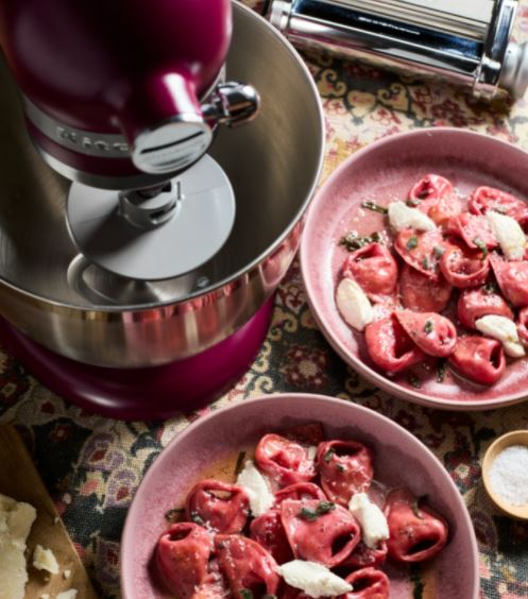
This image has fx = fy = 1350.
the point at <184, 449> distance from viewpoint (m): 0.946
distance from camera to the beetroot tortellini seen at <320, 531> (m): 0.912
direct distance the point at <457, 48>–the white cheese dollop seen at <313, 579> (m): 0.495
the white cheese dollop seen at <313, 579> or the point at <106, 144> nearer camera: point at <106, 144>
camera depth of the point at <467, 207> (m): 1.085
